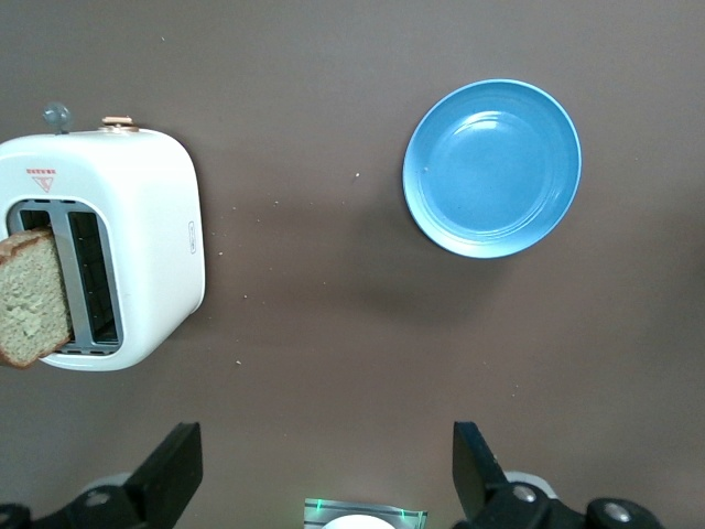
Checking alignment with the round blue plate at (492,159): does the arm go left or right? right
Checking alignment with the toaster: does the arm go left or right? left
Checking alignment with the bread slice: does the arm go left or right? left
